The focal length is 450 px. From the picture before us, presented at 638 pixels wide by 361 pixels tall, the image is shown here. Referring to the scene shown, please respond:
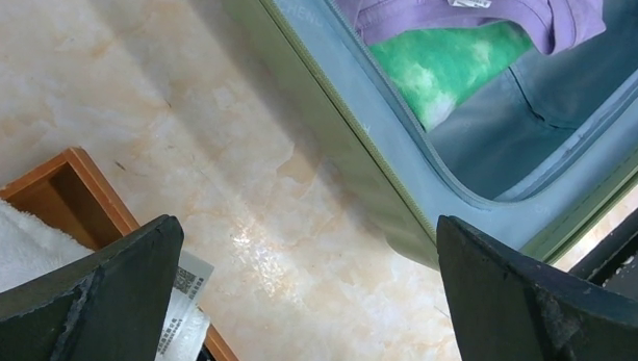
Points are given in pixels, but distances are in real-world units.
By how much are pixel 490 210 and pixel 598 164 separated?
3.90 inches

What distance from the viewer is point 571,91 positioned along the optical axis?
0.431m

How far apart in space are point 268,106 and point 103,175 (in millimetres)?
129

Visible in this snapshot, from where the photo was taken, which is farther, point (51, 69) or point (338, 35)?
point (51, 69)

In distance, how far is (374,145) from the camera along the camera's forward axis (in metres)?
0.242

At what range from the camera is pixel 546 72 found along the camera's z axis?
43.2 cm

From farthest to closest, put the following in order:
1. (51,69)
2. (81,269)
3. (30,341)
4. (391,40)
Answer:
1. (391,40)
2. (51,69)
3. (81,269)
4. (30,341)

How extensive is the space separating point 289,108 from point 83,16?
6.28 inches

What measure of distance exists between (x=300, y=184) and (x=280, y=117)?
5.6cm

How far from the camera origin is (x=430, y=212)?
0.279 meters

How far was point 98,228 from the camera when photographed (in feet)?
0.992

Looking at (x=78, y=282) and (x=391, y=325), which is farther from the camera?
(x=391, y=325)

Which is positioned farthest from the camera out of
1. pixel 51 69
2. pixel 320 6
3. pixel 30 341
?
pixel 51 69

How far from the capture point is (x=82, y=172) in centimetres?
26.4

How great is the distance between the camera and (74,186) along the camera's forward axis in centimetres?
29.5

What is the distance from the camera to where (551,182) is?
310mm

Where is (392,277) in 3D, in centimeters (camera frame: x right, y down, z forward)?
(6.3, 8.3, 39.1)

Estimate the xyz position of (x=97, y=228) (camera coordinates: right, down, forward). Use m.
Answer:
(-0.152, 0.033, 0.303)

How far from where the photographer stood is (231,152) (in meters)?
0.341

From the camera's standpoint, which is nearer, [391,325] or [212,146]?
[212,146]

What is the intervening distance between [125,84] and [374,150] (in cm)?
18.8

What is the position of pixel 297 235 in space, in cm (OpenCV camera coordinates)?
(-1.8, 4.4, 36.1)

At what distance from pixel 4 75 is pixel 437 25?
309mm
